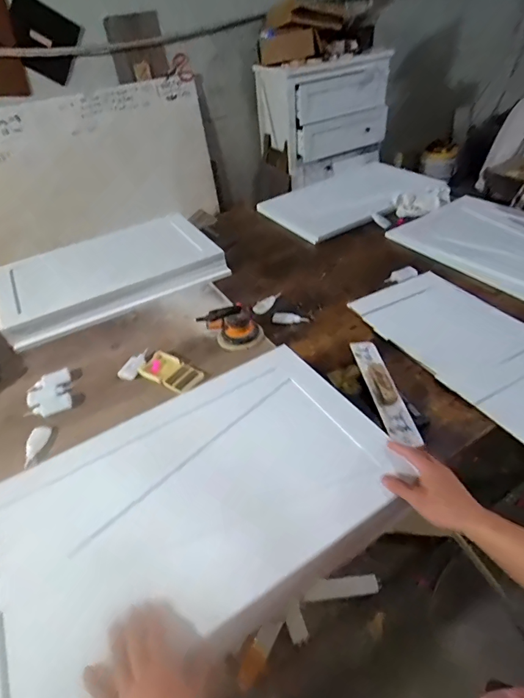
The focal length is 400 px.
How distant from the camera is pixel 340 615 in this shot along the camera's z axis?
133.3 cm

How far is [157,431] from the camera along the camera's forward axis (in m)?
0.749

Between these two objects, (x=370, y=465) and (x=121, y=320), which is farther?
(x=121, y=320)

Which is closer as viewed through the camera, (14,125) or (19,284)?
(19,284)

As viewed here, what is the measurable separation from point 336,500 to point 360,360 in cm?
34.3

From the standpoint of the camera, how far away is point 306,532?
2.158 feet

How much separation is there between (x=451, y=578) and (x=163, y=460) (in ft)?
3.775

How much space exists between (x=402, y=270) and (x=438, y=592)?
1056 millimetres

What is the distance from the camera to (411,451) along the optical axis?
627mm

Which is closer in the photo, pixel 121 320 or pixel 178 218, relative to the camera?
pixel 121 320

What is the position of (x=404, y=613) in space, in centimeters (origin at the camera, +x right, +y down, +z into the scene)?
(47.0, 87.3, 132.6)

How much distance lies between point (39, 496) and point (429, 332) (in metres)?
0.929

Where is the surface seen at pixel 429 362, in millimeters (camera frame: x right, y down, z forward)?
(437, 34, 1054)

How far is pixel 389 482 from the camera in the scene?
1.955 feet

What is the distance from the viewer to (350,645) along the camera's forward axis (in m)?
1.302

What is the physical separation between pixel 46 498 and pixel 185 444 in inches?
9.22

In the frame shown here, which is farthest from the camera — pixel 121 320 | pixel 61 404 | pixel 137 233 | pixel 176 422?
pixel 137 233

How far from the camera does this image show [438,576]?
1.335m

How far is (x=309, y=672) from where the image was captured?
1268mm

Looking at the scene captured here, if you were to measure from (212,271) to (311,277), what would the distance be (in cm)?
32.9

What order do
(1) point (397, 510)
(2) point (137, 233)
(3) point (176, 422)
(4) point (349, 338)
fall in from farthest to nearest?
(2) point (137, 233)
(4) point (349, 338)
(3) point (176, 422)
(1) point (397, 510)

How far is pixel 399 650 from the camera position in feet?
4.236

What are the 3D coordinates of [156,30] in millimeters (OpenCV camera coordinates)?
(-595, -1800, 2274)
